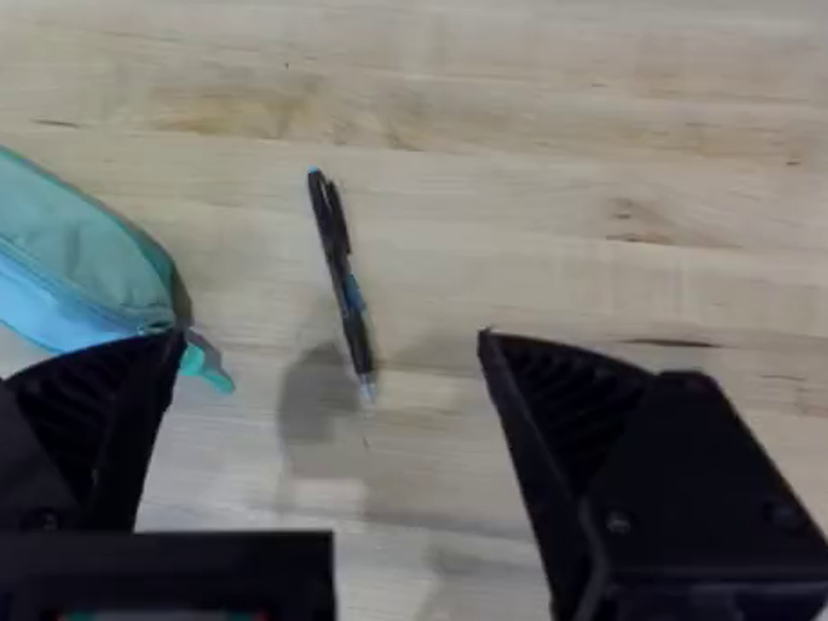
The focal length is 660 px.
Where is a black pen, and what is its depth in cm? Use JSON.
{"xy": [323, 190], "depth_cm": 40.8}
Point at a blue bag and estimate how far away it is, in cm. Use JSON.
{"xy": [58, 268], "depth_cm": 33.3}
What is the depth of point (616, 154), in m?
0.405
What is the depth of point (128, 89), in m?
0.435
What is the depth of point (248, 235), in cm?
41.5
